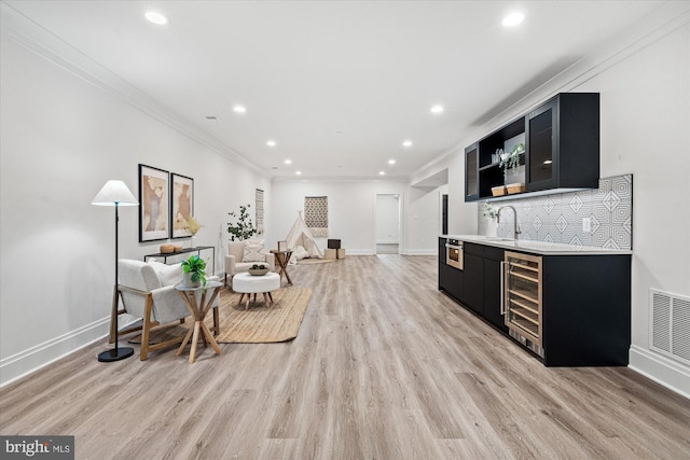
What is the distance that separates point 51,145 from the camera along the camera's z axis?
271 cm

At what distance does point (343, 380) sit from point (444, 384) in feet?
2.46

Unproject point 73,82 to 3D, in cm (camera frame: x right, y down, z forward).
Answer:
(-249, -136, 293)

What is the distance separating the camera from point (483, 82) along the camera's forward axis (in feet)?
11.5

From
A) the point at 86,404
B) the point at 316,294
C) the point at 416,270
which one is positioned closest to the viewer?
the point at 86,404

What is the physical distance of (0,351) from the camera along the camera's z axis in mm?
2287

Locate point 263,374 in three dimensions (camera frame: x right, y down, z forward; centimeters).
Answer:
(-64, 114, 251)

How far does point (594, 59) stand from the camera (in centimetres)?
287

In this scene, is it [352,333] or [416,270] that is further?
[416,270]

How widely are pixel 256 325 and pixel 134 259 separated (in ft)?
5.57

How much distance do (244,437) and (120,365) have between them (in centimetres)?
161

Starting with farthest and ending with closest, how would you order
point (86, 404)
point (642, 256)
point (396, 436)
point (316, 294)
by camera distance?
point (316, 294) → point (642, 256) → point (86, 404) → point (396, 436)

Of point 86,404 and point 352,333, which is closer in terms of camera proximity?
point 86,404

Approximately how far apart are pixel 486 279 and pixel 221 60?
3628 millimetres

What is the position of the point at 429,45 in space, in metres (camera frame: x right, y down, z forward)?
(0.73, -1.59, 2.76)

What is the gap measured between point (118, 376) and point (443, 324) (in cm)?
317

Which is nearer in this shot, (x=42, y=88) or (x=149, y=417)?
(x=149, y=417)

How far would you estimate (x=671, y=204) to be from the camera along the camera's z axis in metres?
2.29

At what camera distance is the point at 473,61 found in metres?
3.06

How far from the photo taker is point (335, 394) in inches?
86.8

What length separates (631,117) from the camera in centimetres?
258

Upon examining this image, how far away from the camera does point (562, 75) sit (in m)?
3.25

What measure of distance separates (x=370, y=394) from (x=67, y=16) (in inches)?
139
